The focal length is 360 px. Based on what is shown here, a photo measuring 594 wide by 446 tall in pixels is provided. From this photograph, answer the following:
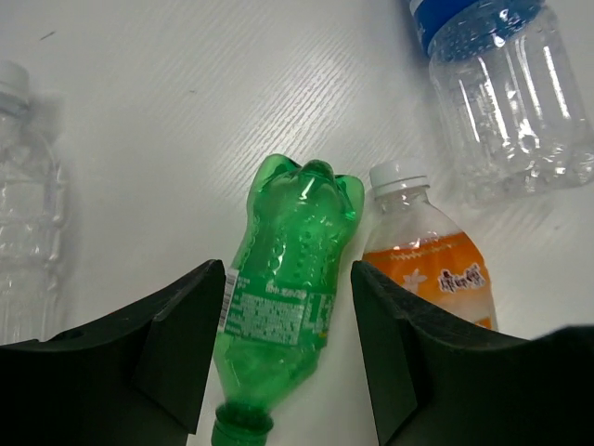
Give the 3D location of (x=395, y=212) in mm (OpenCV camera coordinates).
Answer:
(50, -8, 190)

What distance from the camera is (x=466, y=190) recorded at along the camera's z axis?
0.738 ft

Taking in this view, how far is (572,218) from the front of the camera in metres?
0.223

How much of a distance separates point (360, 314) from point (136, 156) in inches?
7.26

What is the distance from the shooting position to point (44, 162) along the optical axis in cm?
23.7

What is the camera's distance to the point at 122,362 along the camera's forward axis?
0.222 feet

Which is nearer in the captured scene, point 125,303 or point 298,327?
point 298,327

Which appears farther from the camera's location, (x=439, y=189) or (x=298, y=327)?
(x=439, y=189)

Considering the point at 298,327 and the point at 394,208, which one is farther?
the point at 394,208

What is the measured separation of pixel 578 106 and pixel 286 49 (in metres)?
0.168

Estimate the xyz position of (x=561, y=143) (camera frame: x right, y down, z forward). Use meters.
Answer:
(0.132, -0.043, 0.181)

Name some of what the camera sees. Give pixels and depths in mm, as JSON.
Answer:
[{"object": "green bottle", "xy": [297, 218], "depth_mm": 166}]

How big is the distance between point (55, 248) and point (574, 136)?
1.012 ft

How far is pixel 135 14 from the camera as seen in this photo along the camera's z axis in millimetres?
242

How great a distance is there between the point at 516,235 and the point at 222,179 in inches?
7.41

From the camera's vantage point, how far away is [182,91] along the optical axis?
23.8cm

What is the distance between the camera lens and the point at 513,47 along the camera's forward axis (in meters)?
0.184

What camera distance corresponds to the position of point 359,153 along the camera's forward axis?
0.231m
